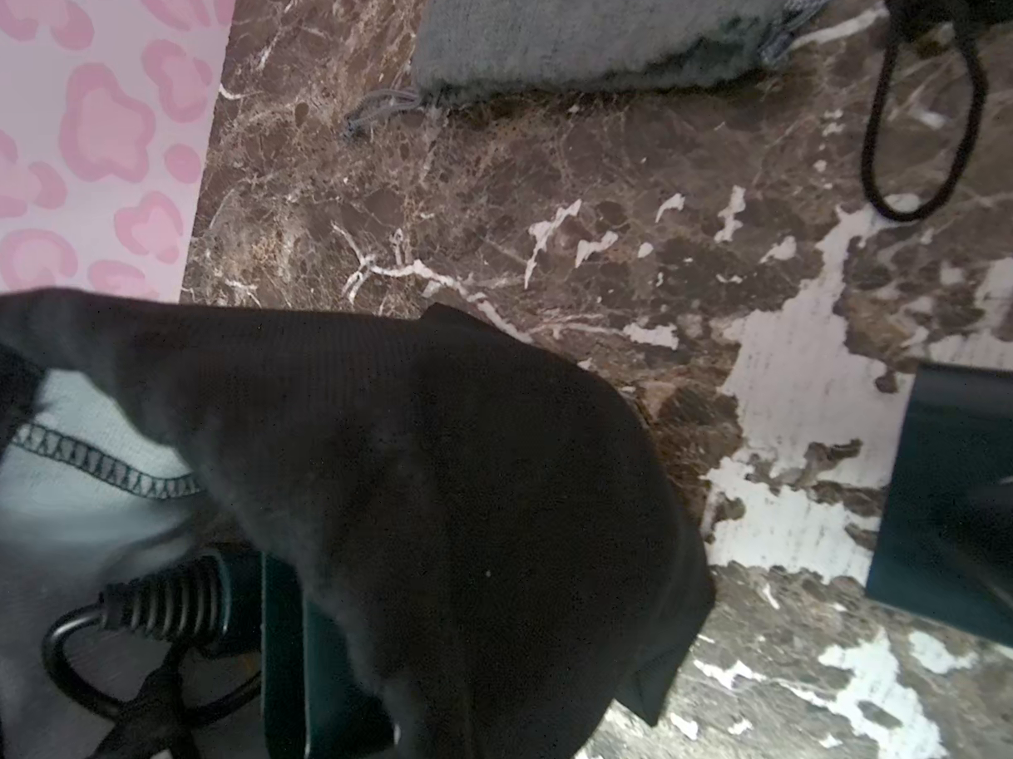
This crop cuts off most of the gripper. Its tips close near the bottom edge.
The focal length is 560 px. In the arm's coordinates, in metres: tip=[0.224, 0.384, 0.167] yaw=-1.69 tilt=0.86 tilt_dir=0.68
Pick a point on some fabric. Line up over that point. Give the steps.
Fabric: pixel (562, 7)
Spot straight below the gripper: (689, 607)
Gap right in the picture ~ -0.046 m
Gap up in the picture ~ 0.245 m
Picture right, in the arm's axes = (cos(yaw), sin(yaw)) = (cos(-1.69), sin(-1.69)) = (-0.119, -0.993)
Picture up, in the arm's axes = (-sin(yaw), cos(yaw)) = (0.993, -0.119)
Move = gap right * picture right + gap up * picture up = -0.046 * (-0.119, -0.993) + 0.245 * (0.993, -0.119) = (0.249, 0.017) m
Target = tip + move = (0.224, 0.384) + (0.249, 0.017) = (0.473, 0.401) m
Length of the move = sqrt(0.249**2 + 0.017**2) = 0.250 m
Lined up before the move (within 0.02 m)? 0.250 >= 0.02, so no
